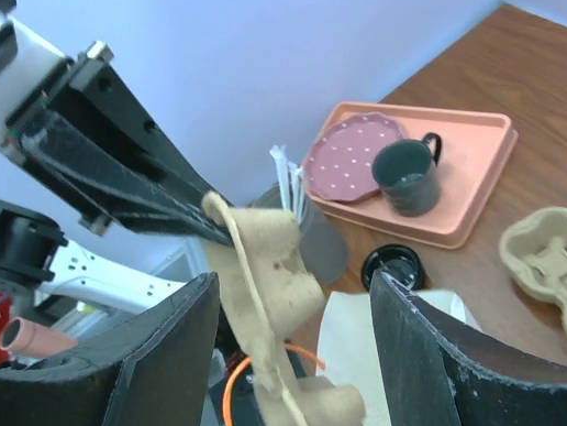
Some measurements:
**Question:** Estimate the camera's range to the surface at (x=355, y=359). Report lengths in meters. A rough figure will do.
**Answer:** roughly 0.39m

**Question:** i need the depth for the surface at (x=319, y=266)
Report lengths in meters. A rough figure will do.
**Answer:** roughly 0.68m

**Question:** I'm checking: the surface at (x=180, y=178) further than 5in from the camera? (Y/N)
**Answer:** Y

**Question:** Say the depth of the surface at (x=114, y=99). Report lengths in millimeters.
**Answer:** roughly 237mm

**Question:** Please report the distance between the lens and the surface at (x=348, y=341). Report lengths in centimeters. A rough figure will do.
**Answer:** roughly 39cm

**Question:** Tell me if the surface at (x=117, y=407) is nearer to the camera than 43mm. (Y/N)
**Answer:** N

